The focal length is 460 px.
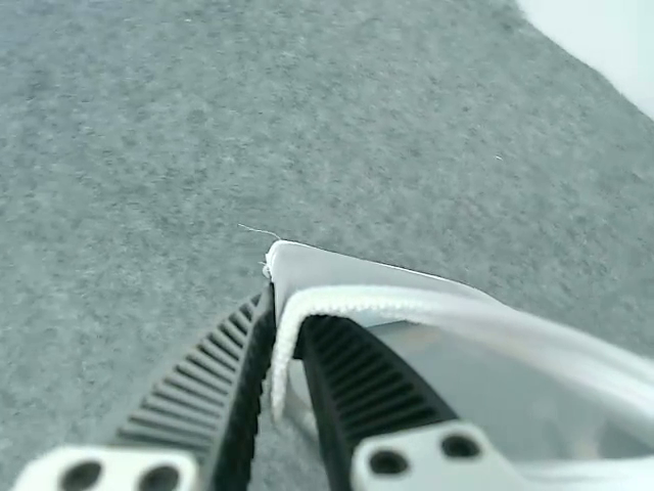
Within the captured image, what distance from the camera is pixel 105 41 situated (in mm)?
335

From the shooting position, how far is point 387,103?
35.3cm

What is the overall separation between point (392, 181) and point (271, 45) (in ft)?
0.472

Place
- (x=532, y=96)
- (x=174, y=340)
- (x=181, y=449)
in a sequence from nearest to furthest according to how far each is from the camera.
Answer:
(x=181, y=449), (x=174, y=340), (x=532, y=96)

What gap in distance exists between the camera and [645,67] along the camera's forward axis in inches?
15.20

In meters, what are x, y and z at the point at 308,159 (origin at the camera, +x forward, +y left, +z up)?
(0.326, 0.013, 0.065)

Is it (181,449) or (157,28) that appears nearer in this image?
(181,449)

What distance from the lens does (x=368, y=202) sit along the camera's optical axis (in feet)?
1.053

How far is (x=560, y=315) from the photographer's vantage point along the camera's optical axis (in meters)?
0.311

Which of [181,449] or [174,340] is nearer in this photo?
[181,449]

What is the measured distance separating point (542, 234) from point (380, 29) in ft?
0.686

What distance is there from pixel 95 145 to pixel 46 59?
7.9 centimetres

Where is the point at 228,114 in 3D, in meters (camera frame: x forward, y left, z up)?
(0.328, 0.069, 0.097)

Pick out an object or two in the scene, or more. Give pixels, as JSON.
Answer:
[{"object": "see-through soft plastic pouch", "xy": [347, 270]}]

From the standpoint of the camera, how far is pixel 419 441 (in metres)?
0.075

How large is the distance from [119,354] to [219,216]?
0.333 ft

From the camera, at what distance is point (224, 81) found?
33.7 centimetres

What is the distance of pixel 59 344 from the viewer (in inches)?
10.39
